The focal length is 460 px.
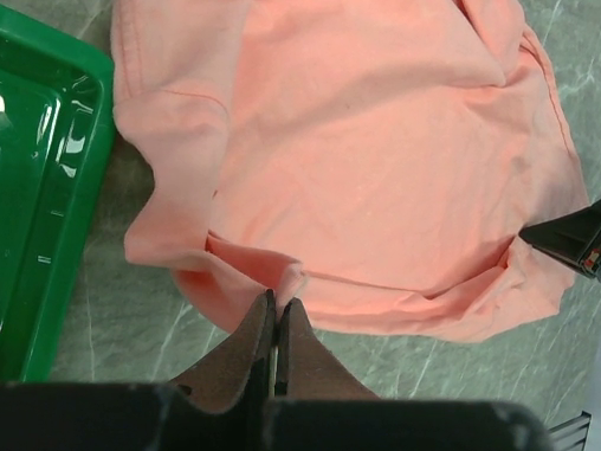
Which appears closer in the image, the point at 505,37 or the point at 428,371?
the point at 505,37

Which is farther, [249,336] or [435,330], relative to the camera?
[435,330]

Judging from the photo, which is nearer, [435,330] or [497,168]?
[435,330]

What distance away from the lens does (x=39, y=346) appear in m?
0.202

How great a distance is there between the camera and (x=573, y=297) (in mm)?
674

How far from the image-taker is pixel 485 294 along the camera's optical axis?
0.472 meters

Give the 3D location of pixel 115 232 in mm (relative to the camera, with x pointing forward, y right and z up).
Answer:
(274, -110, -4)

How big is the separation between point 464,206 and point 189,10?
323 millimetres

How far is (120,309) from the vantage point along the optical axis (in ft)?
0.924

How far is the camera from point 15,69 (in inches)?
8.64

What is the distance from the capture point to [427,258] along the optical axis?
17.75 inches

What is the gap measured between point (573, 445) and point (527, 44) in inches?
27.18

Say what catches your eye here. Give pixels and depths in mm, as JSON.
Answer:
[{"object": "shirt", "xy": [362, 142], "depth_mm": 377}]

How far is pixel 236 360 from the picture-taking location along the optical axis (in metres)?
0.090

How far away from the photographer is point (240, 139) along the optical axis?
31.3 cm

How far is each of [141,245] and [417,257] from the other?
29.5cm

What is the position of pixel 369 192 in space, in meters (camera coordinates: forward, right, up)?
(0.391, 0.058, 0.027)

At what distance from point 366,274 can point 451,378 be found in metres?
0.203
